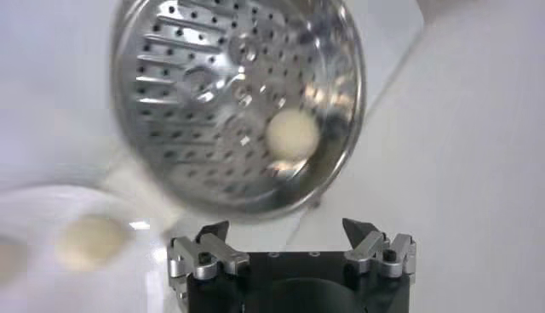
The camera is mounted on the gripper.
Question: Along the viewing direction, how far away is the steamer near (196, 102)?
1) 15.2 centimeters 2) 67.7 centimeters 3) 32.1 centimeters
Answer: 3)

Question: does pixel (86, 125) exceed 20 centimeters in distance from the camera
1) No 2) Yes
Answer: 2)

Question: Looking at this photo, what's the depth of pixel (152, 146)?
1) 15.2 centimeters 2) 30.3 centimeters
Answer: 2)

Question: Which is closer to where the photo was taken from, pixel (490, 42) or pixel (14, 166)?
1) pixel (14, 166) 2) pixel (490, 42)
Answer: 1)

